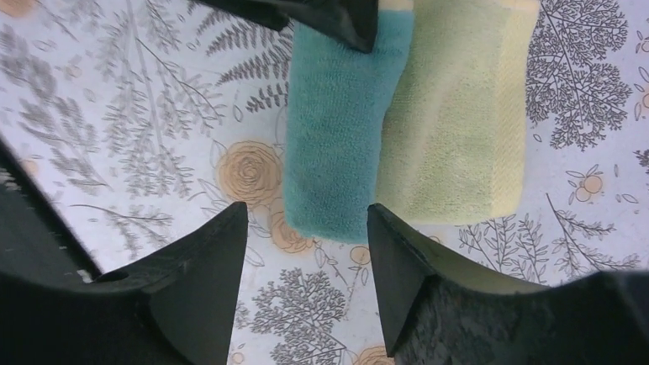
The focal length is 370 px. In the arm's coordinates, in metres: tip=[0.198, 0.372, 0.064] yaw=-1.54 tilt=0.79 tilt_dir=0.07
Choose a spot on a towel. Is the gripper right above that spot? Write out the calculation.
Towel: pixel (343, 79)
Going straight down, the gripper lands at: (310, 197)
Offset right in the image ≈ 0.016 m
Offset up in the image ≈ 0.056 m
Image right, in the arm's axes = (cos(yaw), sin(yaw)) = (cos(-1.54), sin(-1.54)) = (0.031, -1.000)
Image up, in the arm's axes = (-sin(yaw), cos(yaw)) = (1.000, 0.031)
Move = offset right × image right + offset up × image up = 0.016 × (0.031, -1.000) + 0.056 × (1.000, 0.031) = (0.056, -0.014) m
Target = tip + move = (0.198, 0.372) + (0.056, -0.014) = (0.254, 0.358) m
Distance to move = √(0.056² + (-0.014)²) = 0.058 m
Lined up (within 0.02 m)? 0.058 ≥ 0.02, so no
